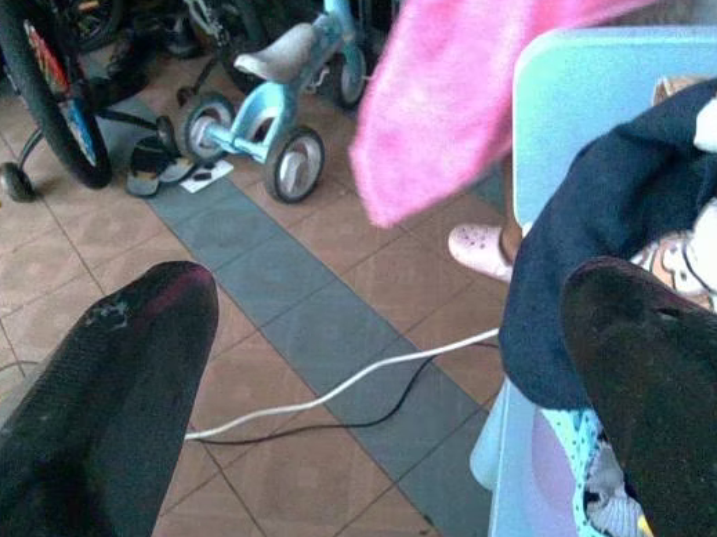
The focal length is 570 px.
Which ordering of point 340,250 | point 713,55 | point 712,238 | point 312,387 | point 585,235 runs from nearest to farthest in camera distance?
point 712,238
point 585,235
point 713,55
point 312,387
point 340,250

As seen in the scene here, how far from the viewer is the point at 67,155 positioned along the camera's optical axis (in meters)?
1.09

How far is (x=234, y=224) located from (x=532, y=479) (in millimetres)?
821

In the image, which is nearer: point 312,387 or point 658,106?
point 658,106

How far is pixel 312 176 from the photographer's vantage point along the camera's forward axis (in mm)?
1148

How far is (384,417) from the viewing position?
0.87 meters

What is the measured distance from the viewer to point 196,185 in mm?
1231

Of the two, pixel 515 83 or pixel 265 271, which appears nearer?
pixel 515 83

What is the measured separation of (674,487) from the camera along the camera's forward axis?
2.78 inches

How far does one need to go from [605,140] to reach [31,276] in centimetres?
115.8

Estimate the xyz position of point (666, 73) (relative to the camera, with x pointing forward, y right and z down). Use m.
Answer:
(0.362, 0.203, -0.128)

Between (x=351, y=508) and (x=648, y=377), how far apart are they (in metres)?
0.79

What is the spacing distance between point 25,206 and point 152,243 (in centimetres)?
35.6

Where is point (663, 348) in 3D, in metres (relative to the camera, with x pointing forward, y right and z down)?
(0.071, 0.039, 0.010)

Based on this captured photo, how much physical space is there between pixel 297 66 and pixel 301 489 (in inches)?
31.67

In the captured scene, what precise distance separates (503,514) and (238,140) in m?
0.93

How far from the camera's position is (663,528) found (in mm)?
75

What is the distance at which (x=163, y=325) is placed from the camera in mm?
75

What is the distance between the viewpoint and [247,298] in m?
1.03

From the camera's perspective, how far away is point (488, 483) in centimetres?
77.7

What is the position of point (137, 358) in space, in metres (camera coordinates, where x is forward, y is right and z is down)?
(0.068, -0.027, 0.011)

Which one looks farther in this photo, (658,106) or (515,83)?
(515,83)

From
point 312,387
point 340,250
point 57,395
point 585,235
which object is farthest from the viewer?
point 340,250
